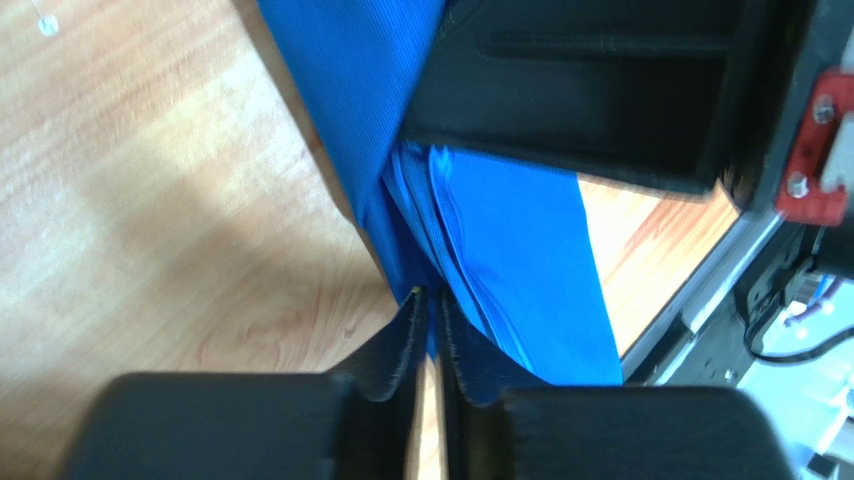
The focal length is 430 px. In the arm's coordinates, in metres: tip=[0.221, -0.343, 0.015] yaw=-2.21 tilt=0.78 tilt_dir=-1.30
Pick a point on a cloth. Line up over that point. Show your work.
Cloth: at (472, 219)
Going straight down, the gripper lands at: (419, 291)
Error right in the picture ≈ 0.018 m
Error up in the picture ≈ 0.027 m
Picture right, in the arm's axes = (cos(yaw), sin(yaw)) = (cos(-2.21), sin(-2.21)) = (-0.597, -0.803)
Picture up, in the arm's axes = (-sin(yaw), cos(yaw)) = (0.803, -0.597)
Move = error right × picture right + error up × picture up = 0.018 × (-0.597, -0.803) + 0.027 × (0.803, -0.597) = (0.011, -0.031) m
Goal = tip + move = (0.221, -0.343) + (0.011, -0.031) = (0.232, -0.374) m
Distance to move = √(0.011² + (-0.031)²) = 0.033 m
Already lined up (within 0.02 m)? 0.033 ≥ 0.02, so no
